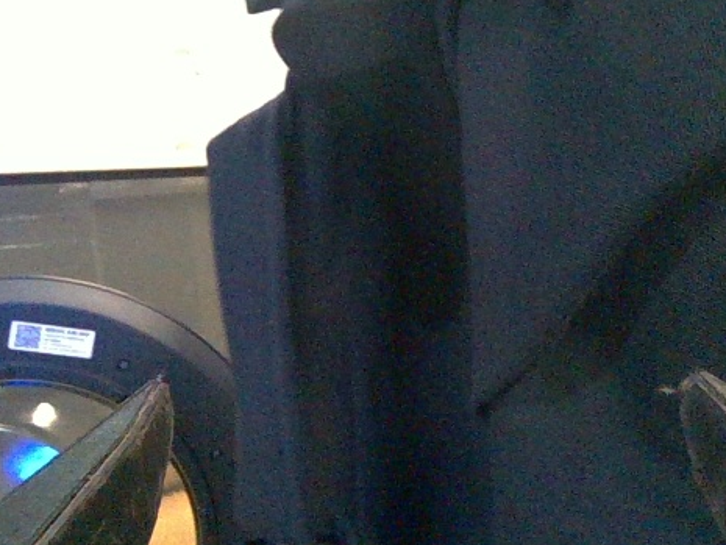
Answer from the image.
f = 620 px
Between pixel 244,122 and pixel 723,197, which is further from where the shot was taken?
Pixel 244,122
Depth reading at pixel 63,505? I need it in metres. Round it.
0.07m
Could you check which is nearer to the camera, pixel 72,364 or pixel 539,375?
Pixel 539,375
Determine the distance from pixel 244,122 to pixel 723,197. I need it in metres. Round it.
0.15m
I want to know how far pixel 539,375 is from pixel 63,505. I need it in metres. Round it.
0.12m
